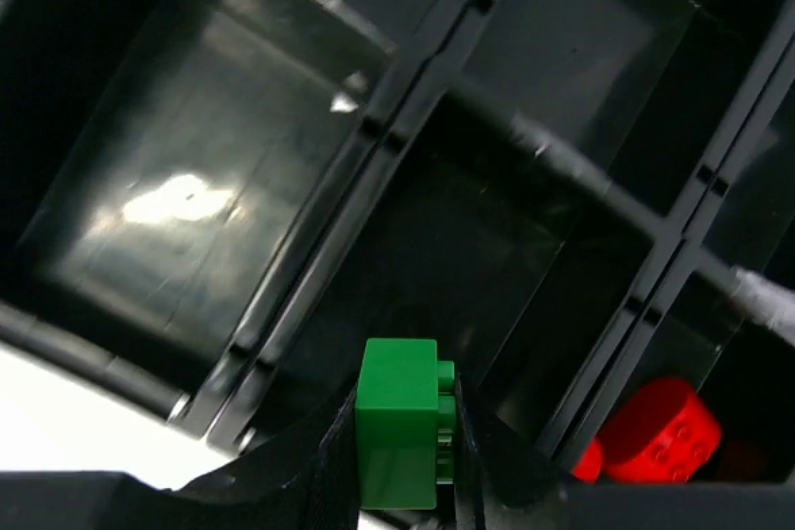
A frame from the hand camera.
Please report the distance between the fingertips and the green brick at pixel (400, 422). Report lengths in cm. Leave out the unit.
2.9
